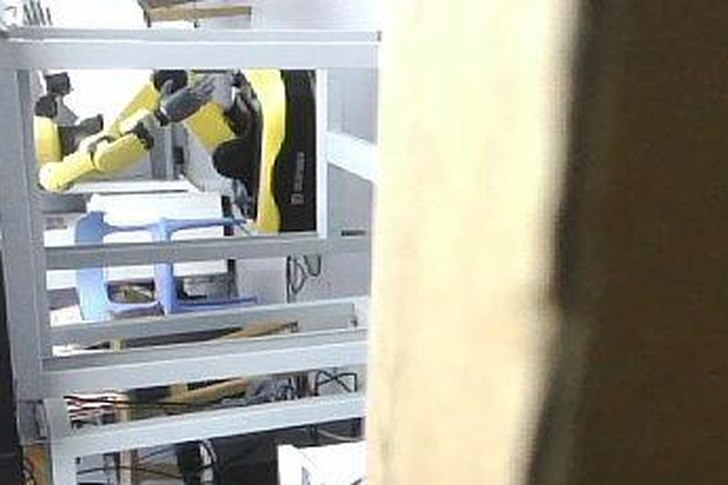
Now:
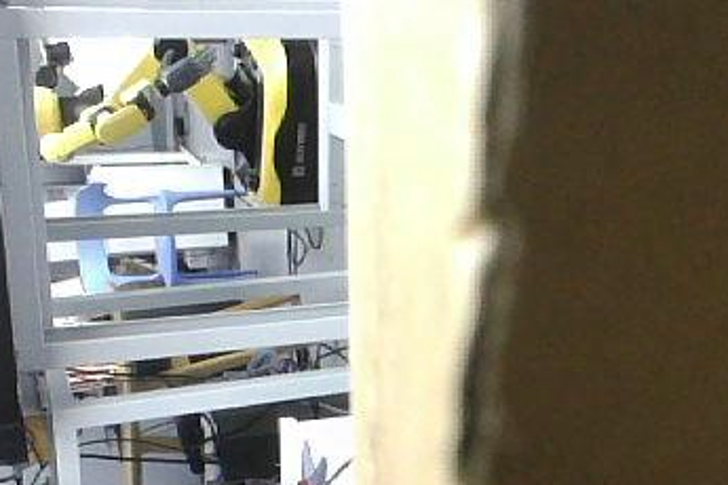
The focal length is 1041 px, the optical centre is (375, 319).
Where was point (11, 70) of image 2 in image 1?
[11, 101]
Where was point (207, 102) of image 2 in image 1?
[206, 131]
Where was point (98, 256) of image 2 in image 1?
[97, 284]
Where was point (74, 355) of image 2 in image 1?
[73, 383]
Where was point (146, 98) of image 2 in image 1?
[145, 127]
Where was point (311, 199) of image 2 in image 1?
[309, 226]
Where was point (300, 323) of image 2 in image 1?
[300, 350]
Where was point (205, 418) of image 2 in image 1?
[204, 446]
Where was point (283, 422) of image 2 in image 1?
[282, 450]
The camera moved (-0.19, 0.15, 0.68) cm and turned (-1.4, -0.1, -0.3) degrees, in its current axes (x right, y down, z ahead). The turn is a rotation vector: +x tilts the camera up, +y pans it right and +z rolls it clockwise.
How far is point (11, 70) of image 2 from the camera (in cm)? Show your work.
In image 1: (11, 101)
Lens distortion: small
With the camera's turn undone = (11, 101) rotated by (1.4, 0.1, 0.3) degrees = (12, 73)
Shift in y = 73 - 70 = 3 px, too small to triangulate
Depth ~ 170.2 cm
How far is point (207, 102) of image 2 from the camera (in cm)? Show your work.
In image 1: (206, 131)
Lens distortion: small
With the camera's turn undone = (206, 131) rotated by (1.4, 0.1, 0.3) degrees = (208, 104)
Shift in y = 104 - 102 = 2 px, too small to triangulate
Depth ~ 350.8 cm
